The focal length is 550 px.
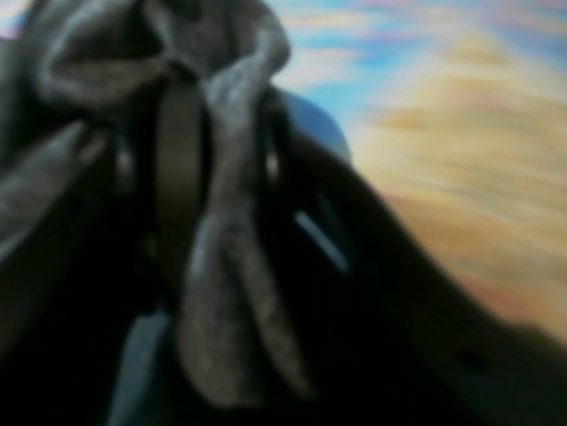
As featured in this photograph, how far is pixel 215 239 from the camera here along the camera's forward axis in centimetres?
9.5

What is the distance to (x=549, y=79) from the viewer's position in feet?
0.576

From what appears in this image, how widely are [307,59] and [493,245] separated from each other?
0.259ft

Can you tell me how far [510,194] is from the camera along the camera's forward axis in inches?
6.61

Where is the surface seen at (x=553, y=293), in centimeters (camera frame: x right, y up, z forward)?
(7.3, -2.1, 16.2)

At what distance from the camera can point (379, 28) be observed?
180 mm

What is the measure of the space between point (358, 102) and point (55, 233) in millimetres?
119

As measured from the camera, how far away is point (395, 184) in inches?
6.62

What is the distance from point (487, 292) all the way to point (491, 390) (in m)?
0.111

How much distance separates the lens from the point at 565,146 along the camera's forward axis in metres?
0.171

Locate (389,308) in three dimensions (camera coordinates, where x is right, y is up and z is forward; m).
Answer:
(0.012, -0.011, 0.068)

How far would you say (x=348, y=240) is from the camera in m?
0.077

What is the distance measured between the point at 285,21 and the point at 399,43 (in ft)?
0.123

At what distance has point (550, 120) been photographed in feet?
0.567

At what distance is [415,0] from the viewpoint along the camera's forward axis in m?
0.182

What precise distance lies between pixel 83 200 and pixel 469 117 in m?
0.128

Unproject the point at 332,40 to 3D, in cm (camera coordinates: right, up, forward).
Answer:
(1.6, 5.7, 17.9)
